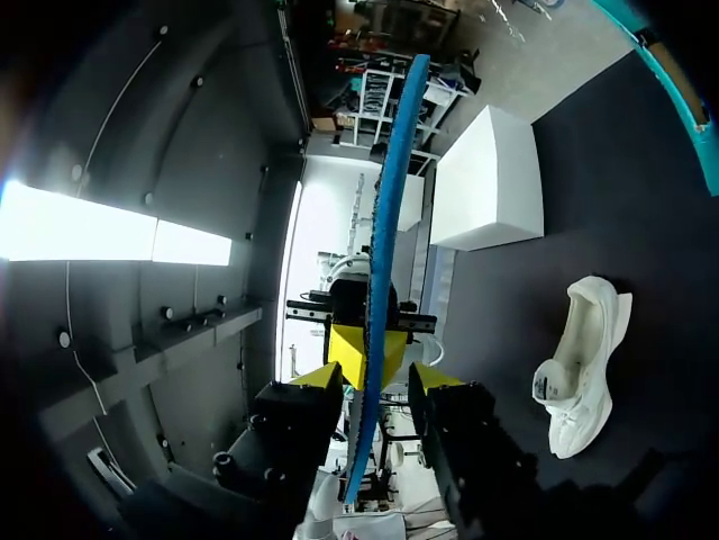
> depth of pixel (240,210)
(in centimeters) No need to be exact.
Somewhere near 379cm.
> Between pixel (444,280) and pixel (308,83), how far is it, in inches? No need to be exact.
Around 173in, point to point.
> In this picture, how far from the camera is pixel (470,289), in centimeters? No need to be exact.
Pixel (470,289) sits about 73cm away.
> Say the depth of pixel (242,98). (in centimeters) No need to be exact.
Its depth is about 246cm.
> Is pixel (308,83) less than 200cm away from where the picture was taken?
No.
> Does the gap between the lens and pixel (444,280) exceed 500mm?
Yes.
